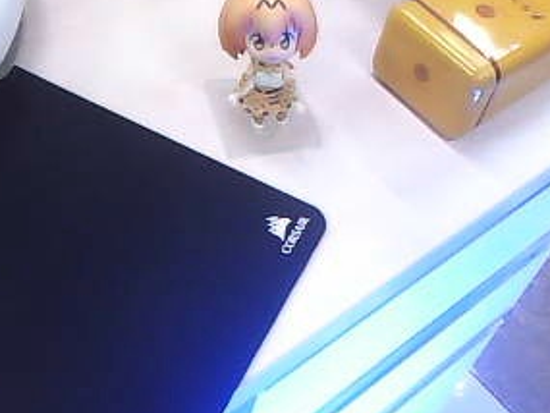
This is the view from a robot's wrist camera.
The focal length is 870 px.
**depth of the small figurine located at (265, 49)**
approx. 487 mm

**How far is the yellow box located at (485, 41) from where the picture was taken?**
approx. 541 mm

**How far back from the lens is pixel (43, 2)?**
approx. 585 mm

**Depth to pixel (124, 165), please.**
approx. 507 mm

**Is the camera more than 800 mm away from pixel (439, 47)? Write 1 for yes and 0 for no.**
0

